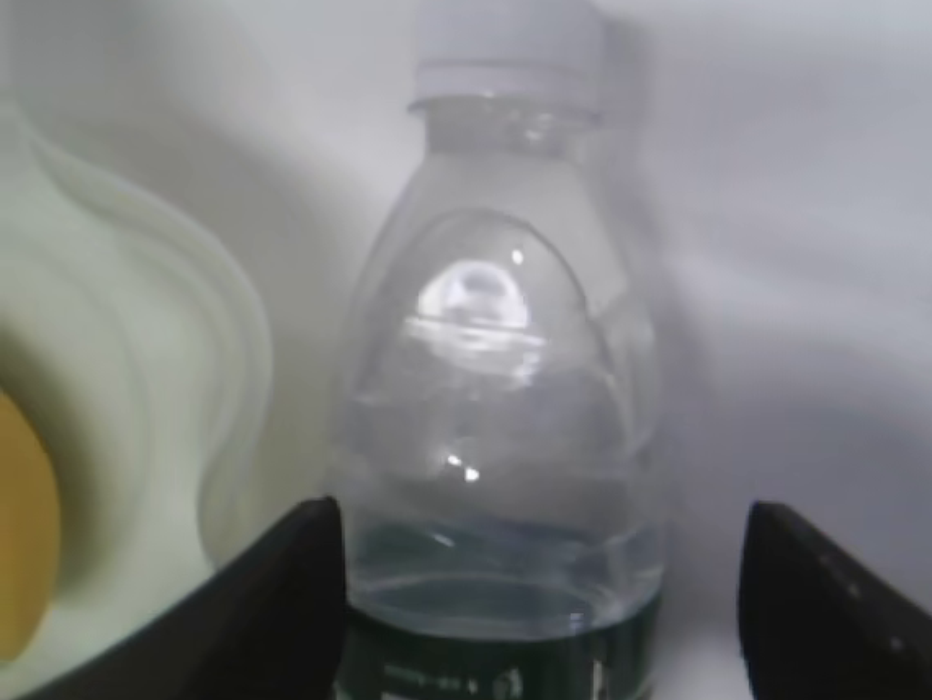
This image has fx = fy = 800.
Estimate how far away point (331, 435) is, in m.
0.176
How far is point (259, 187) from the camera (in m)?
0.174
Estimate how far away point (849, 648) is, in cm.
8.5
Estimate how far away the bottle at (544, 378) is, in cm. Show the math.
Real size ~ 6.5 cm
Edges: (341, 370), (655, 383)
Size in the image = sqrt((655 - 341)**2 + (383 - 370)**2) = 314 px
Depth = focal length * real size / size in the image = 800 * 6.5 / 314 = 16.6 cm
